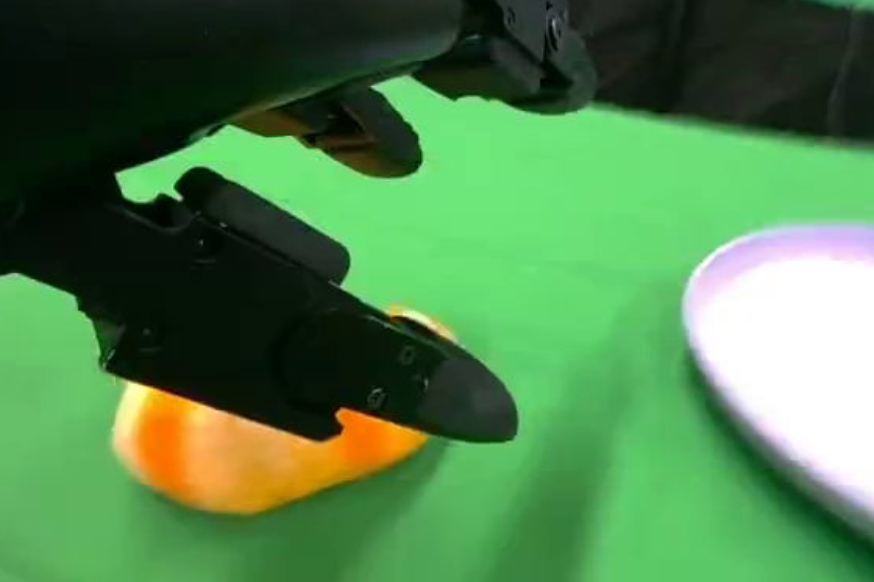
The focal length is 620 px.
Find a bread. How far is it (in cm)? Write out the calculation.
Pixel: (230, 453)
Edges: (113, 440), (373, 473)
Apparent size = sqrt((373 - 113)^2 + (473 - 440)^2) = 262 px
Physical size: about 7.5 cm
Distance from the camera = focal length * physical size / apparent size = 620 * 7.5 / 262 = 17.7 cm
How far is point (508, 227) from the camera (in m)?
0.339
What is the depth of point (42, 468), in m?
0.187
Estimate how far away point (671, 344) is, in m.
0.252
